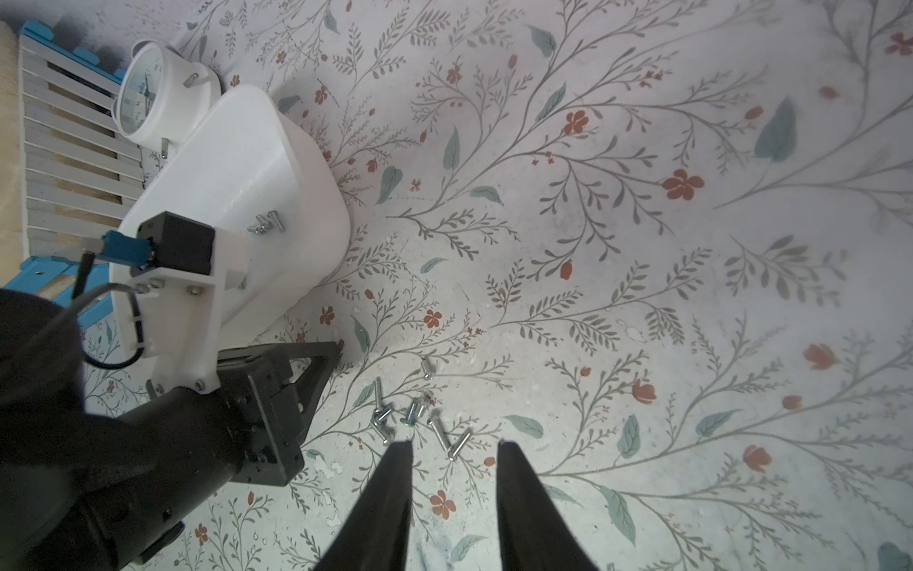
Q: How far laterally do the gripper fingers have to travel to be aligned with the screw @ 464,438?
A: Right 0.3 inches.
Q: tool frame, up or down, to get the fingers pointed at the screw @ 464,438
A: Down.
